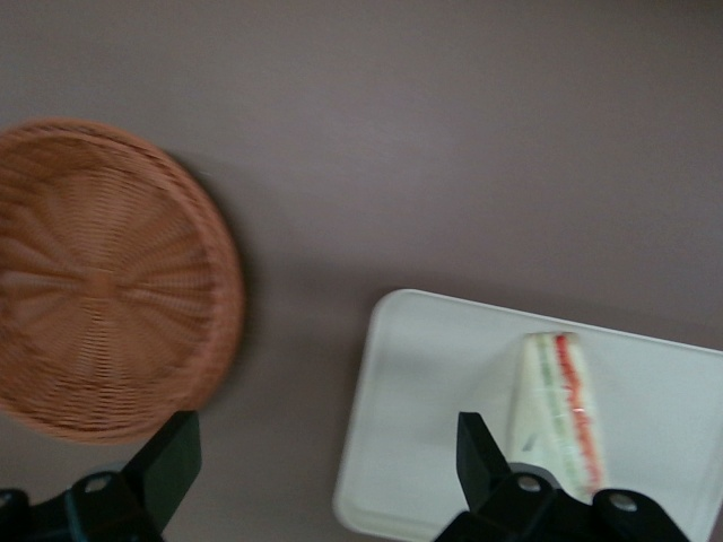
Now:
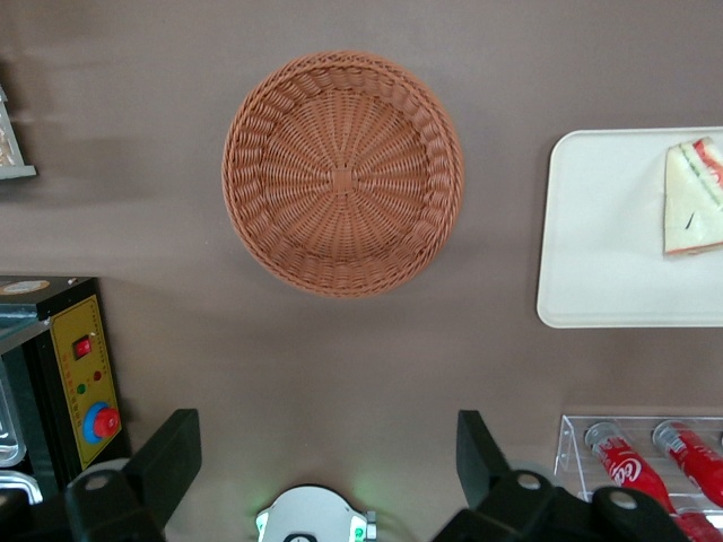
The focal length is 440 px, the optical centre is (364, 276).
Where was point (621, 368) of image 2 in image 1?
out of view
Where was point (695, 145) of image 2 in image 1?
[556, 339]
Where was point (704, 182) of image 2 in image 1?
[552, 396]
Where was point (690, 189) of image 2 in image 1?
[534, 401]
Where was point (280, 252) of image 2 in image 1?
[5, 359]
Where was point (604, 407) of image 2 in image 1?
out of view
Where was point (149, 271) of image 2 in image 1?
out of view
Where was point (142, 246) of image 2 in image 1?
out of view
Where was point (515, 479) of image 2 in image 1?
on the gripper
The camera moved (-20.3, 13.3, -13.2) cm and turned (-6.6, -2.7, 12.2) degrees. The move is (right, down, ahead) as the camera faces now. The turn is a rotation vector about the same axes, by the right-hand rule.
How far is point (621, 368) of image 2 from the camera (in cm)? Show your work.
Match in image 1: out of view, so can't triangulate
Depth by eye ≈ 64.0 cm
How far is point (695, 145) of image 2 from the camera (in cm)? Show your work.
Match in image 1: (556, 339)
Lens distortion: small
Corrected for the turn = (556, 339) rotated by (6.6, 2.7, -12.2) degrees = (584, 244)
Parallax in x = 584 - 695 = -111 px
Pixels from centre = 584 - 364 = 220 px
Depth = (focal length * move right - pixels from centre * move ahead) / parallax = (440 * (-20.3) - 220 * (-13.2)) / (-111) = (-8932 - (-2904)) / (-111) = -6028 / (-111) = 54.3 cm
